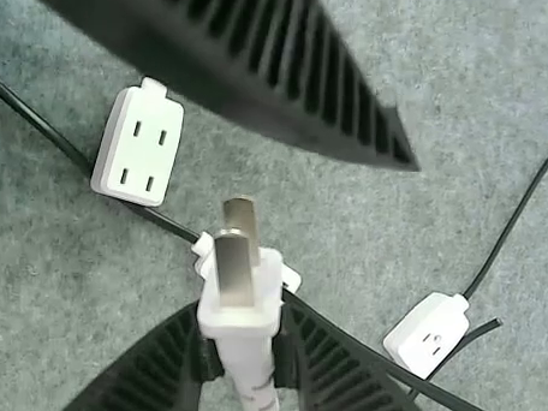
How far into the scene is the white two-prong plug @ (237, 283), counting from the camera?
Options: 11 cm | 37 cm | 20 cm
Answer: 11 cm
Which of the spot at (329, 374) and the white plastic outlet socket @ (140, 142) is the camera farther from?
Options: the white plastic outlet socket @ (140, 142) | the spot at (329, 374)
Answer: the white plastic outlet socket @ (140, 142)
The spot at (153, 278) vs the spot at (512, 374), which is nearer the lens?
Options: the spot at (153, 278) | the spot at (512, 374)
Answer: the spot at (153, 278)
I'm trying to tell which is farther from the camera, the spot at (371, 367) or the spot at (60, 397).
Options: the spot at (371, 367) | the spot at (60, 397)
Answer: the spot at (60, 397)
i need the depth for the spot at (165, 198)
Options: 14 cm | 27 cm
Answer: 27 cm
Give me the range from the camera to the spot at (6, 202).
Options: 39 cm | 10 cm | 25 cm | 16 cm
Answer: 25 cm
